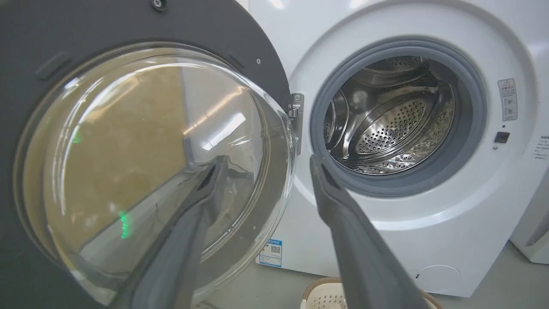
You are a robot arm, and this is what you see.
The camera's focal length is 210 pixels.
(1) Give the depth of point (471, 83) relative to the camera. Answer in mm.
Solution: 364 mm
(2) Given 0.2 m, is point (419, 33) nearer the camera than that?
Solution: no
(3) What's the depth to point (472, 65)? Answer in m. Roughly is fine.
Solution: 0.36 m
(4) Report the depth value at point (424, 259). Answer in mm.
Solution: 514 mm
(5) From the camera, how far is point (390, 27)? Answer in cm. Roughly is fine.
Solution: 37 cm
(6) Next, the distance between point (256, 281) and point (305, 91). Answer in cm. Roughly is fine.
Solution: 57 cm
